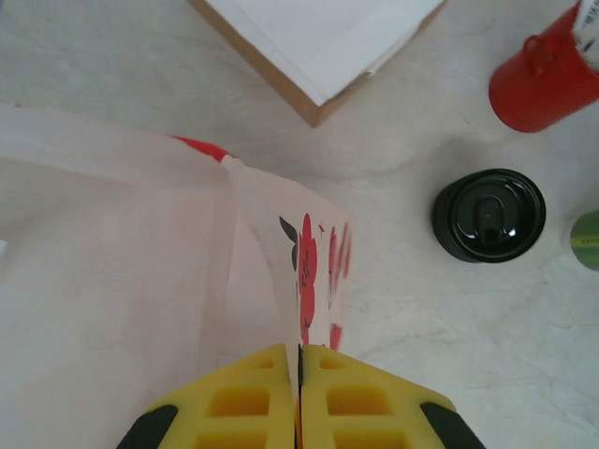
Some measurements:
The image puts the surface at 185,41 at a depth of 39.5 centimetres.
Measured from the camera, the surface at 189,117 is 38.6 centimetres away.
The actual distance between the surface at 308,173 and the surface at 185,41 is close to 19.6 centimetres.
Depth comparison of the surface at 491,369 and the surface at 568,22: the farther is the surface at 491,369.
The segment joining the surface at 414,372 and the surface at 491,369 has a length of 8.7 centimetres.
